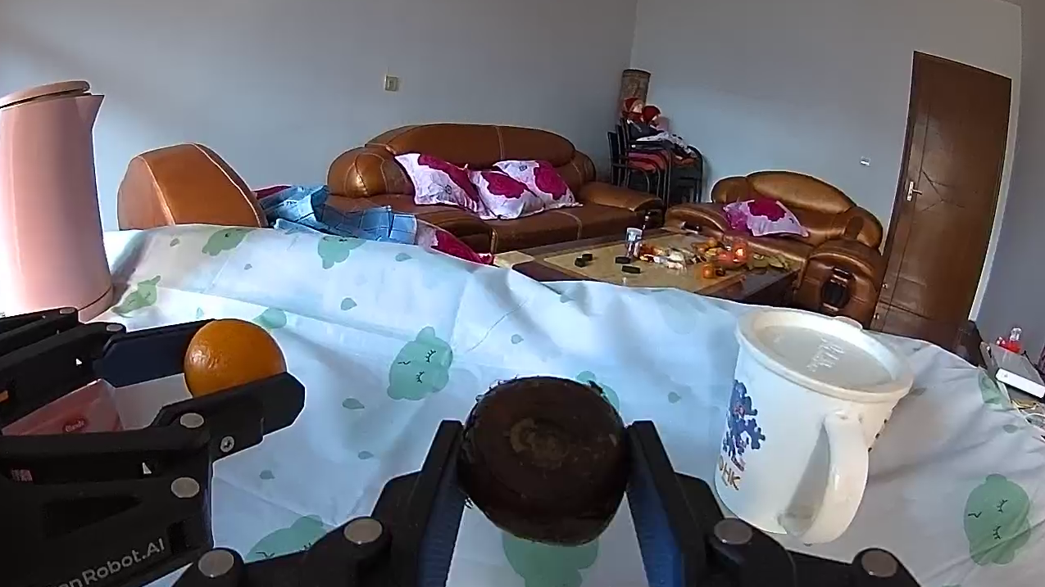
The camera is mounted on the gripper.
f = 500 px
Would a hand coming straight in from the right edge of the frame pass the orange at pixel (229, 353)'s horizontal position before reaching the dark brown round fruit at pixel (543, 456)'s?

no

If the camera image is displayed rotated a half-turn, which side, left or right, would the orange at pixel (229, 353) be on relative to the white mug at pixel (816, 386)?

right

Suppose the white mug at pixel (816, 386) and the dark brown round fruit at pixel (543, 456) switched positions. On which side of the dark brown round fruit at pixel (543, 456) would the white mug at pixel (816, 386) then be, left or right?

left

If a portrait-mode effect kept the foreground crisp and blurred the background, which of the dark brown round fruit at pixel (543, 456) or the white mug at pixel (816, 386) would end up sharper?

the dark brown round fruit

A time-of-flight sensor at the camera times light round trips. Which gives the shorter round trip: the white mug at pixel (816, 386) or the dark brown round fruit at pixel (543, 456)?

the dark brown round fruit

